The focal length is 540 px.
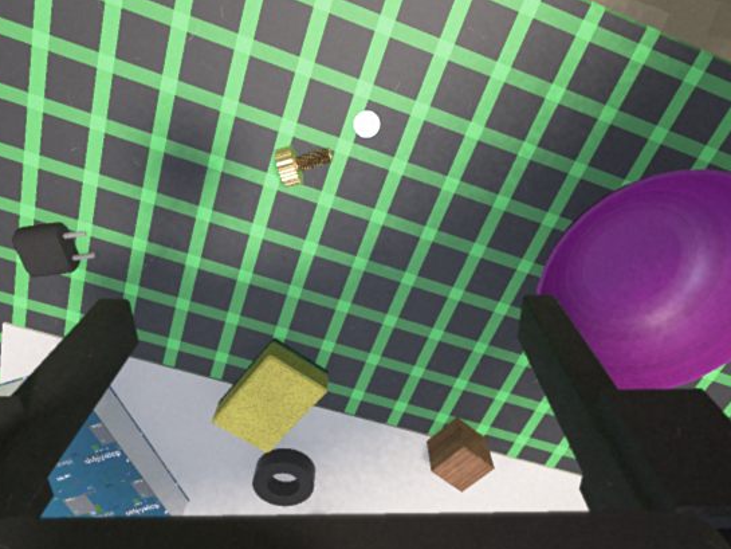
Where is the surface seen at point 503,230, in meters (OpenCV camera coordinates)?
(0.112, -0.036, 0.438)

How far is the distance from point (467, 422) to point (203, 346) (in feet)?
0.86

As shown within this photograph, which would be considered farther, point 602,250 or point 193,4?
point 602,250

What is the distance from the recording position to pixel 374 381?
50.7 cm

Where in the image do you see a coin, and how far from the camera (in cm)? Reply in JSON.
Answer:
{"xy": [366, 124], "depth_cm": 39.7}

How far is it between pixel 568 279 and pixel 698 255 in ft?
0.35

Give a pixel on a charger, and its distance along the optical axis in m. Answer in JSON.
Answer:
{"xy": [48, 248], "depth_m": 0.415}

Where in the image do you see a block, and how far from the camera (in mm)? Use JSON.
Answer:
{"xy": [459, 455], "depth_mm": 490}

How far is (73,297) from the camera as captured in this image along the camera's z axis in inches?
18.19

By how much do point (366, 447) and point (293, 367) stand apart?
137mm

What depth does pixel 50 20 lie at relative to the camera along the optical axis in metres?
0.37

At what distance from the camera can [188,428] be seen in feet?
1.73

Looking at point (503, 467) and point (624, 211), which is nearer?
point (624, 211)

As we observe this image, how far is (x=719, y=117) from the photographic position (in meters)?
0.40

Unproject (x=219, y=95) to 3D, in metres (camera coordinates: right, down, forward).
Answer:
(-0.105, -0.128, 0.389)

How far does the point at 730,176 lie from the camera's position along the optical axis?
14.28 inches

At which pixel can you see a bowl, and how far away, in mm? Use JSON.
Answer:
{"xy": [672, 274], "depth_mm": 454}

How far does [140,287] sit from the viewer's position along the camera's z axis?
18.06 inches

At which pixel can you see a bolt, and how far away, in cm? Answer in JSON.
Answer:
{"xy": [299, 163], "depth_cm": 39.2}

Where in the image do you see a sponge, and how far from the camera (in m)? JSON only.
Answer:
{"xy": [271, 396], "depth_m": 0.473}

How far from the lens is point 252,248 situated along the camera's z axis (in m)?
0.44

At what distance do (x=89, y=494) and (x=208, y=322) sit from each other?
214 millimetres
